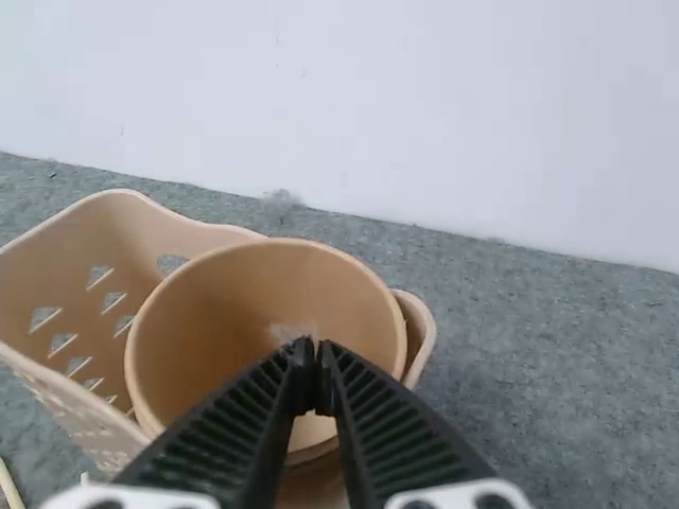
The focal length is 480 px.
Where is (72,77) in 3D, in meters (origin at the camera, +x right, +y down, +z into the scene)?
(-0.290, -0.186, 0.502)

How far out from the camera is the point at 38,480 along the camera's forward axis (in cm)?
29.4

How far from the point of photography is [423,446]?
0.281 ft

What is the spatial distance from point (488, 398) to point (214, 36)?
14.95 inches

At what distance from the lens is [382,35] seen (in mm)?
387

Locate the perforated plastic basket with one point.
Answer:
(64,266)

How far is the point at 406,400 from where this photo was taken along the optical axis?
9.8 cm

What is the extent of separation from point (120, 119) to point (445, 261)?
0.379m

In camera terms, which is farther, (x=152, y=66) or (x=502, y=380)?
(x=152, y=66)

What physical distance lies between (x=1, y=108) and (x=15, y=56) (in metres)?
0.089

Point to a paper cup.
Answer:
(245, 308)

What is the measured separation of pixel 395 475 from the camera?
0.081 meters

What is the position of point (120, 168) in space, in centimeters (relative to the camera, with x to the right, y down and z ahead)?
(-27.5, -10.5, 57.5)

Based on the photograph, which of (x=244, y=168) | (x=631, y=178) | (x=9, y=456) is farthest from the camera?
(x=244, y=168)

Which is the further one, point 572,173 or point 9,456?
point 572,173

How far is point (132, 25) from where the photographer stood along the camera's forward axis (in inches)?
17.44

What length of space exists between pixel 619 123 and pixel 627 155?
0.030 metres

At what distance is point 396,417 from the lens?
9.3 cm

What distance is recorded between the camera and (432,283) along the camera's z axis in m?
0.424
